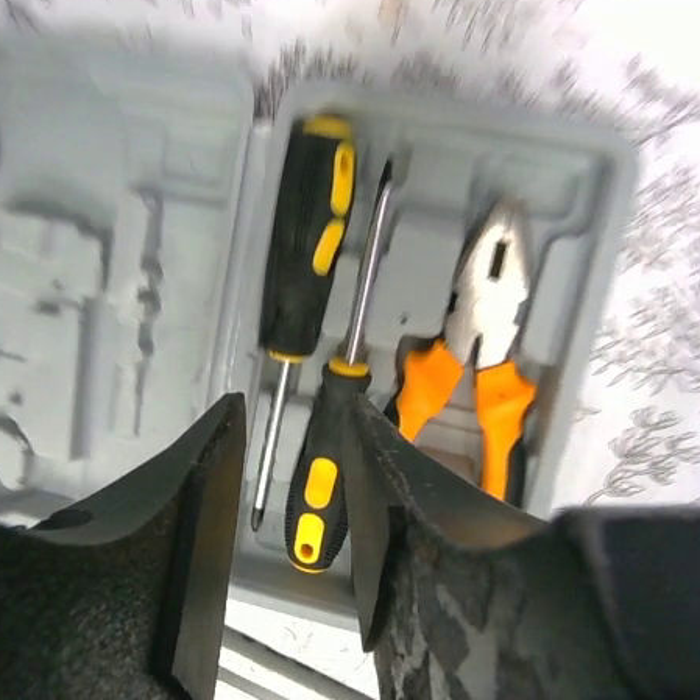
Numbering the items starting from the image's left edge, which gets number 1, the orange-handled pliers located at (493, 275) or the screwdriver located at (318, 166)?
The screwdriver.
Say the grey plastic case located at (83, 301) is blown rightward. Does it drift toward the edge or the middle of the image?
The middle.
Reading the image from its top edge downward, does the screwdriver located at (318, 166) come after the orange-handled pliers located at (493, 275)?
No.
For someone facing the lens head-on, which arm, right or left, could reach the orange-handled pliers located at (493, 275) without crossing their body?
Left.
